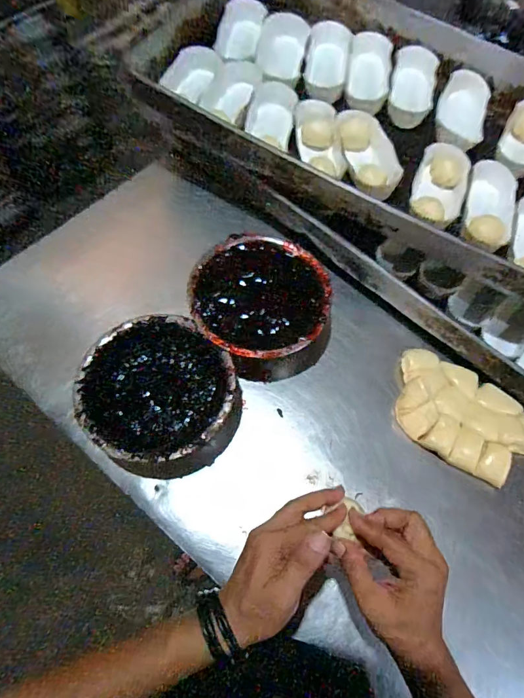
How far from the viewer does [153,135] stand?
2.224 feet

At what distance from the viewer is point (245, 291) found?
542 millimetres

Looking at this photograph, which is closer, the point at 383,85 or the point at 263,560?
the point at 263,560

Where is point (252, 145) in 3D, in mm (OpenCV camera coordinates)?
(-9, -265, 589)

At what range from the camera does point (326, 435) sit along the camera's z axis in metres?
0.513

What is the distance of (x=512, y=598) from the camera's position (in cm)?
42.6

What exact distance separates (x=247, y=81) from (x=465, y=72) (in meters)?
0.342

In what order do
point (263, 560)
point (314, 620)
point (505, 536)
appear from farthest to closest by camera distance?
point (505, 536) > point (314, 620) > point (263, 560)

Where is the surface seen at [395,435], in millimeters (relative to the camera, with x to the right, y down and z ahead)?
(183, 121, 521)

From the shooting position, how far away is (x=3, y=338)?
58.1cm

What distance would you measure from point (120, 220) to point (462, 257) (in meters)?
0.530

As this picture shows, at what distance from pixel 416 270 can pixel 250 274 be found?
24.4 centimetres

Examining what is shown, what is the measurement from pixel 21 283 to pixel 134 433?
0.316 meters

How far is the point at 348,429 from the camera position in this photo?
51.5cm

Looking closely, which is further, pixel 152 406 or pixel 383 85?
pixel 383 85

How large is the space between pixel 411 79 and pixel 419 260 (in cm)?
31.4

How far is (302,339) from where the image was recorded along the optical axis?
20.18 inches

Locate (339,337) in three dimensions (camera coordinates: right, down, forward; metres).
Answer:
(0.116, -0.012, 0.589)

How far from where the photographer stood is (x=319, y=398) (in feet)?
1.766

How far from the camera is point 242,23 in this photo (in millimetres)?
726

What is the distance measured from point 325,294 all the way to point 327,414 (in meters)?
0.160

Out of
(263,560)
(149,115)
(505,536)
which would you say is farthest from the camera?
(149,115)

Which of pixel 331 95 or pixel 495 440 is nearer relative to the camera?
pixel 495 440
